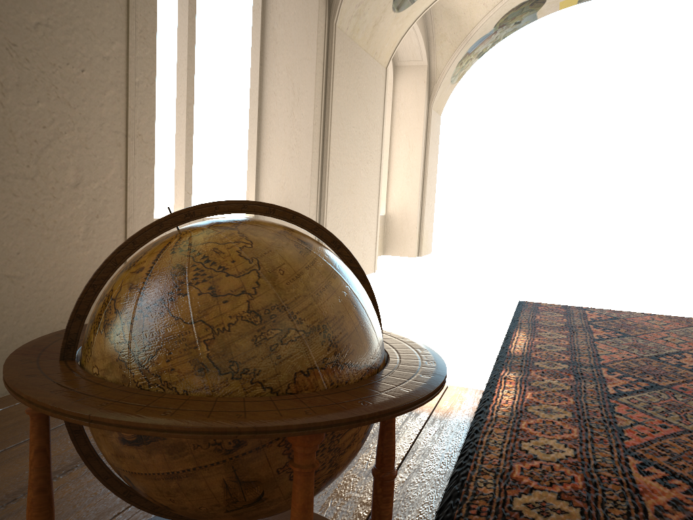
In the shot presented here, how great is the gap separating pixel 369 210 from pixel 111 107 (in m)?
7.46

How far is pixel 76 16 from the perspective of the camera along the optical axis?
4446 mm

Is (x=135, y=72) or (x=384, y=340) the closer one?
(x=384, y=340)

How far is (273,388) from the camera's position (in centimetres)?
145

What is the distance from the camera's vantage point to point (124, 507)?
109 inches

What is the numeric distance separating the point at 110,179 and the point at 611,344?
214 inches

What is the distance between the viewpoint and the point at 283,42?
9.16 m

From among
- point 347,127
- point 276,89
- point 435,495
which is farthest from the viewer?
point 347,127

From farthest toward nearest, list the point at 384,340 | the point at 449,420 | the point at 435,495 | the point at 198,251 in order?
the point at 449,420 > the point at 435,495 > the point at 384,340 > the point at 198,251

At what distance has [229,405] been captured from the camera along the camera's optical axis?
4.44 feet

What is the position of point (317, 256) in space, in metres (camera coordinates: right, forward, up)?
(-0.08, 1.69, 0.04)

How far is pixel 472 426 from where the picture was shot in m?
3.95

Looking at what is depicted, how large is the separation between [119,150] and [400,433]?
325 cm

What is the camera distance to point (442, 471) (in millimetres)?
3322

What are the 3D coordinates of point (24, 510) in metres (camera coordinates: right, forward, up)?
(-1.45, 2.70, -1.07)

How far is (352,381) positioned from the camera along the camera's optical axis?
5.19 ft

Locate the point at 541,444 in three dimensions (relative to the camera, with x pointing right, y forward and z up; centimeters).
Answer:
(121, 372, -107)

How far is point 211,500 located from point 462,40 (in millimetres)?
16007

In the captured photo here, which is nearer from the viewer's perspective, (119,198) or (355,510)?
(355,510)

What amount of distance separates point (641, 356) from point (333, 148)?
5604mm

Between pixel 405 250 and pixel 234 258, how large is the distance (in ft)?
50.8

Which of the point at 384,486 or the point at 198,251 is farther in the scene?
the point at 384,486

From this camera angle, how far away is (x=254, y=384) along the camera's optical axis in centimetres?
143
